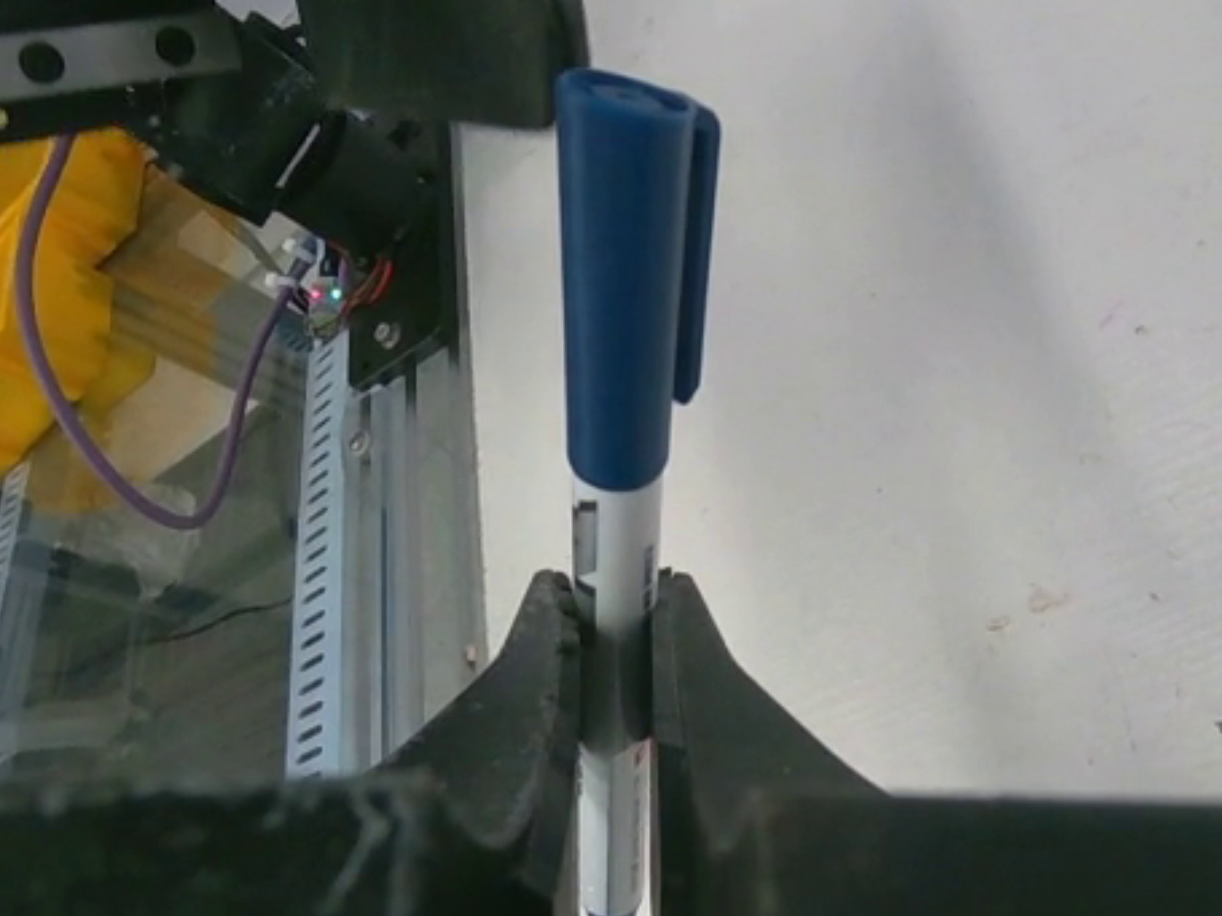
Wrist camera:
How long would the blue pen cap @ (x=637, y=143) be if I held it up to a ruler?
1.6 inches.
